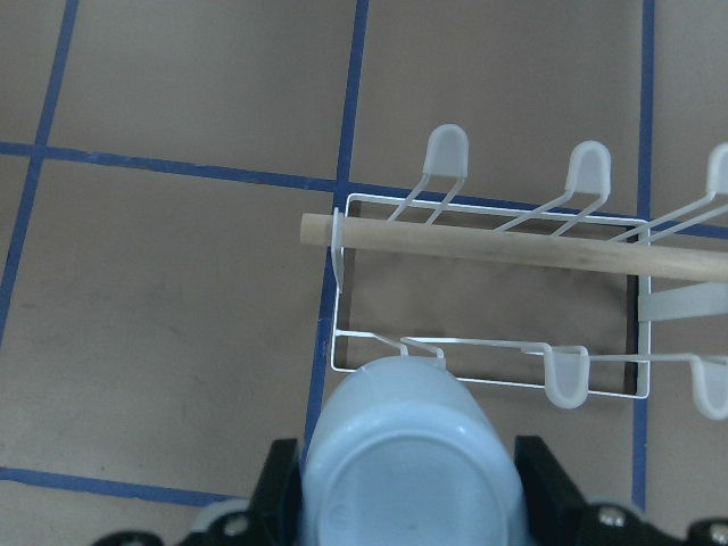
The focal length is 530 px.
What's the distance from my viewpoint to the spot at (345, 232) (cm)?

About 22.4 cm.

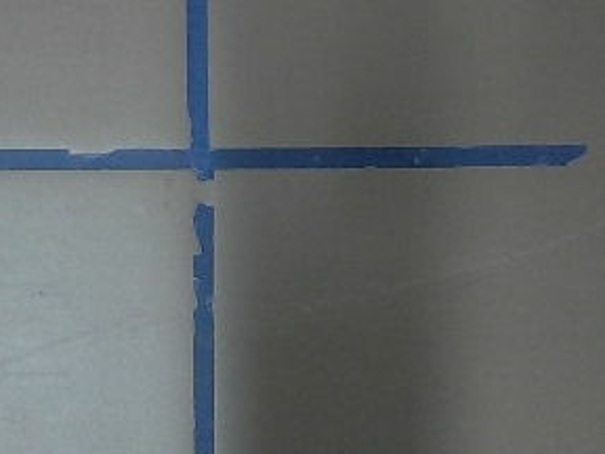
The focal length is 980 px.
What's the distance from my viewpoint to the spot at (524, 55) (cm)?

About 47.2 cm.

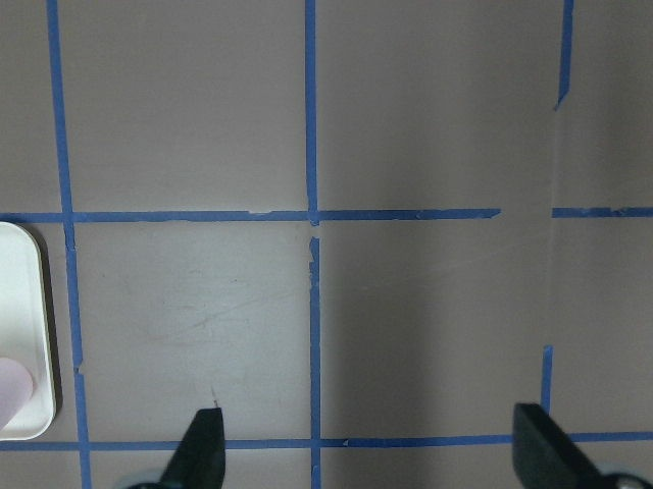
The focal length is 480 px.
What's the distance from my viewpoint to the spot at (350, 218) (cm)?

About 47.0 cm.

